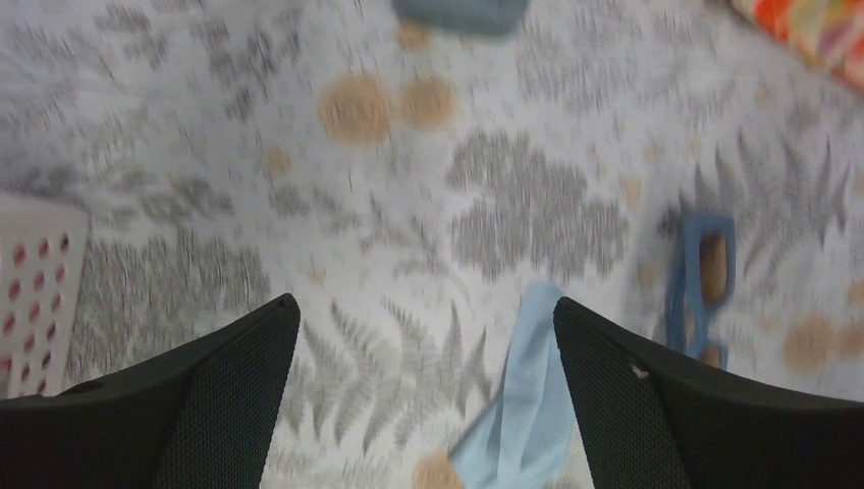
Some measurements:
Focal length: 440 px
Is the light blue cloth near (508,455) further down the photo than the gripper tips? yes
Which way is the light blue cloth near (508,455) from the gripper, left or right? right
